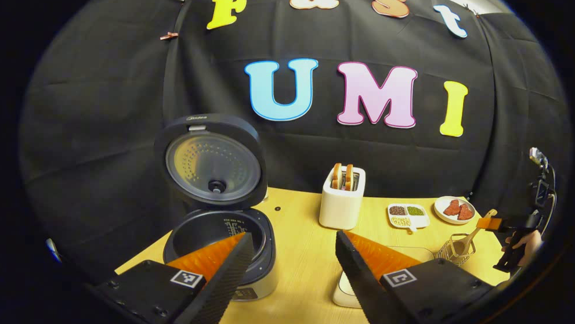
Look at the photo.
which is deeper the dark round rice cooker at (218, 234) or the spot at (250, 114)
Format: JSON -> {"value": "spot at (250, 114)"}
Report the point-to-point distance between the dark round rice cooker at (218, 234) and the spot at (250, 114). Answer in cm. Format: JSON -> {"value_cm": 60.1}
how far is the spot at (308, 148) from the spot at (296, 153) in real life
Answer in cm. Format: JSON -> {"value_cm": 5.6}
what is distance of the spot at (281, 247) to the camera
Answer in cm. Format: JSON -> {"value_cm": 48.7}
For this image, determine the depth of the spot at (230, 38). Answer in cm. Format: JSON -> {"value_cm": 70.8}
